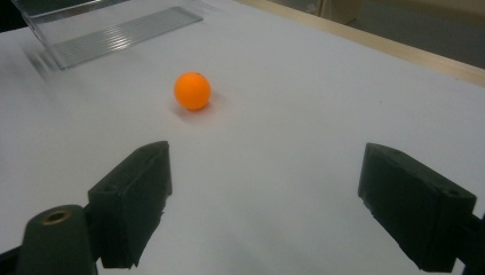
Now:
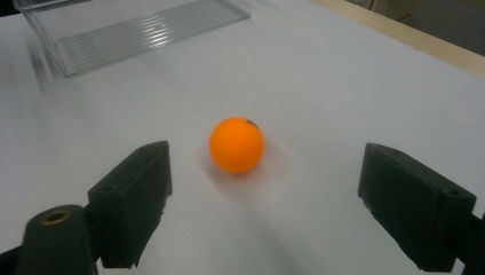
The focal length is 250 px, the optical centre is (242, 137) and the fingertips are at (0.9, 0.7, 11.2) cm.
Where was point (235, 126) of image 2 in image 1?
[189, 77]
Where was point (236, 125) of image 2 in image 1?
[189, 76]
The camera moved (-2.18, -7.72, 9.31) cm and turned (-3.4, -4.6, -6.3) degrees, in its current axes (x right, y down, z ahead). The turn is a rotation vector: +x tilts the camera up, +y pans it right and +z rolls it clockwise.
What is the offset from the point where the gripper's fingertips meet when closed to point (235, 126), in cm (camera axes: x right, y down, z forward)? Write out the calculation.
Same point in image 1: (189, 77)
Lens distortion: small
Corrected for the turn = (189, 77) rotated by (3.4, 4.6, 6.3) degrees = (217, 58)
Shift in y = 58 - 126 = -68 px
Pixels from centre = 58 - 137 = -79 px
Depth = (focal length * move down - pixels from centre * move ahead) / shift = (250 * (-7.72) - (-79) * 9.31) / (-68) = (-1930 - (-735.49)) / (-68) = -1194.51 / (-68) = 17.6 cm
Right of the camera = (x - centre x) * depth / focal length = (235 - 242) * 17.6 / 250 = -0.5 cm
Down from the camera = (y - centre y) * depth / focal length = (126 - 137) * 17.6 / 250 = -0.8 cm
From the fingertips = (right, down, depth) - fingertips = (-0.5, -0.8, 17.6) - (0.9, 0.7, 11.2) = (-1.4, -1.5, 6.4) cm
Between the fingers? no
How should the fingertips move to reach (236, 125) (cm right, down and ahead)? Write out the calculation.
Same point in image 1: (189, 76)
Lens distortion: small
Corrected for the turn = (189, 76) rotated by (3.4, 4.6, 6.3) degrees = (217, 57)
Shift in y = 57 - 125 = -68 px
Pixels from centre = 57 - 137 = -80 px
Depth = (focal length * move down - pixels from centre * move ahead) / shift = (250 * (-7.72) - (-80) * 9.31) / (-68) = (-1930 - (-744.8)) / (-68) = -1185.2 / (-68) = 17.4 cm
Right of the camera = (x - centre x) * depth / focal length = (236 - 242) * 17.4 / 250 = -0.4 cm
Down from the camera = (y - centre y) * depth / focal length = (125 - 137) * 17.4 / 250 = -0.8 cm
From the fingertips = (right, down, depth) - fingertips = (-0.4, -0.8, 17.4) - (0.9, 0.7, 11.2) = (-1.3, -1.5, 6.2) cm
Between the fingers? no
